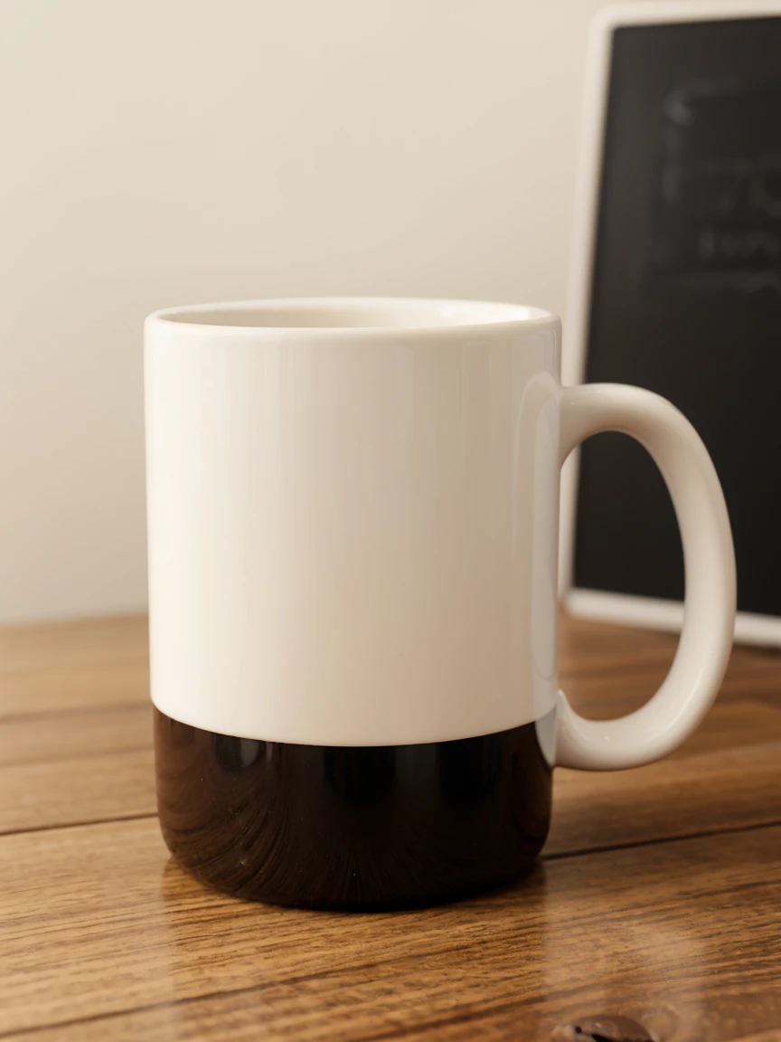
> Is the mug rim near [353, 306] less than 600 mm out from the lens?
Yes.
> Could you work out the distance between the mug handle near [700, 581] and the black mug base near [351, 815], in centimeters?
9 cm.
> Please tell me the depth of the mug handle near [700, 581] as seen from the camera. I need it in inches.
15 in.
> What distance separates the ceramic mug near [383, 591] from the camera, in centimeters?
35 cm.
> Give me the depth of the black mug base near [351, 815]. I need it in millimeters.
351 mm.
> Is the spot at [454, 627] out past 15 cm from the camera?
Yes.
